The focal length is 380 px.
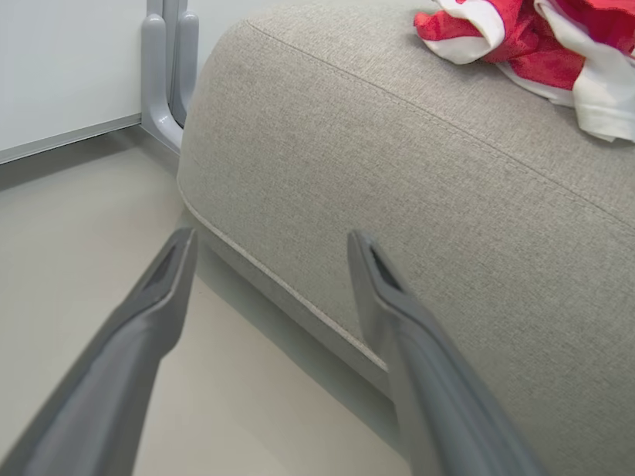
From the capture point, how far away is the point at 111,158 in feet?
2.014

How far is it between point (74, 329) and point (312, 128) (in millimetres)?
348

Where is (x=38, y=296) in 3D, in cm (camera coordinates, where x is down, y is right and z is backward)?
(7.2, -33.2, -40.8)

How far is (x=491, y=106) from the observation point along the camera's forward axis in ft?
0.956

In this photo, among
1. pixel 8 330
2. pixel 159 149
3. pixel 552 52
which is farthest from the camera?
pixel 159 149

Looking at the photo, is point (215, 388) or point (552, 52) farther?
point (215, 388)

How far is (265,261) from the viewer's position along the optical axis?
1.313 feet

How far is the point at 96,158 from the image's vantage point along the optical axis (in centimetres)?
60.2

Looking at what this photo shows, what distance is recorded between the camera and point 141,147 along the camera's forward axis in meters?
0.659

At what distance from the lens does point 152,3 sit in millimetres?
505

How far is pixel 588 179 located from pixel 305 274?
22.9 centimetres

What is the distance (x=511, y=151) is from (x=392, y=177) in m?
0.080

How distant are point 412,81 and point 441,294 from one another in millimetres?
165

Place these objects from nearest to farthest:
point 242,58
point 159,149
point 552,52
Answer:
point 552,52, point 242,58, point 159,149

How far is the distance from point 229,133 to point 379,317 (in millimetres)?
306

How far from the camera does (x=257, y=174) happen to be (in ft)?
1.152

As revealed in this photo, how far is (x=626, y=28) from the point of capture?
25.4 cm

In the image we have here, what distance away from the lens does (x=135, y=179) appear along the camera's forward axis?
59.9 centimetres

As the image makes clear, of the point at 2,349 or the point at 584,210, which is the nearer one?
the point at 584,210

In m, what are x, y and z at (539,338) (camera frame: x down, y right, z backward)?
(0.069, 0.151, -0.282)

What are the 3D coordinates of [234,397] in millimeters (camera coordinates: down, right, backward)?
(179, -92, -420)

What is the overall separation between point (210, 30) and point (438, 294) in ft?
1.945

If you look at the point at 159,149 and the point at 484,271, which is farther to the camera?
the point at 159,149
